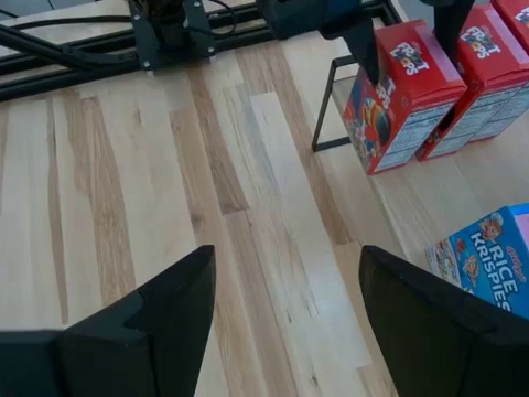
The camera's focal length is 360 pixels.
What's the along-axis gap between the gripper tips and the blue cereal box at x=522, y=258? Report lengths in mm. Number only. 90
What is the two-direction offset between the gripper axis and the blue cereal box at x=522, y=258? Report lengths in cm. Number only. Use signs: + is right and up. (14.9, -5.1)
